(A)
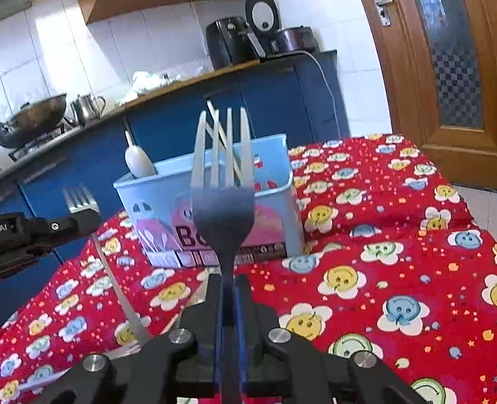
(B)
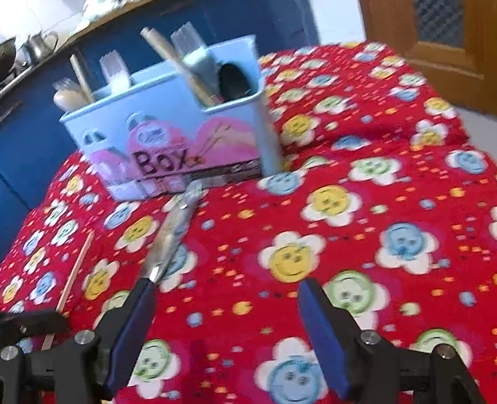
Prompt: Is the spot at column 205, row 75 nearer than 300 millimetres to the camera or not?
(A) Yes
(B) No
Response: (A)

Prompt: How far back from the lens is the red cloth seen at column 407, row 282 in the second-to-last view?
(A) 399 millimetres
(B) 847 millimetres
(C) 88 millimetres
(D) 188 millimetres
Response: (D)

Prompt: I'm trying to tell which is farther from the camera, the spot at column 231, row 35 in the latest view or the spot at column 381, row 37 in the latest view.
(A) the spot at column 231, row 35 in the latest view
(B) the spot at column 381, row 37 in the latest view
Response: (B)

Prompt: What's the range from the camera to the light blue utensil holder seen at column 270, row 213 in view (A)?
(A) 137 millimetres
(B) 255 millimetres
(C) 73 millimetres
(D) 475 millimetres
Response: (B)

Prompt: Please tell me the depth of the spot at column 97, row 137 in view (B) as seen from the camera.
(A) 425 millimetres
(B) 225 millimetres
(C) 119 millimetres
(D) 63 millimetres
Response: (B)

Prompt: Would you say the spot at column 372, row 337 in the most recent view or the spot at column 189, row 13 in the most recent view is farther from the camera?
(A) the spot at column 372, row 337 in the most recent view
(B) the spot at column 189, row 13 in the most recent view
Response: (B)

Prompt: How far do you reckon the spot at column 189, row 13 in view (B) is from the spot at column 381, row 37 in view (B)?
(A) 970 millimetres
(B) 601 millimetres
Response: (A)

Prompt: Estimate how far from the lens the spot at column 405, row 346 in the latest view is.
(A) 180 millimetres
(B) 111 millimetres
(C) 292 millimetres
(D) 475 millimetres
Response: (B)

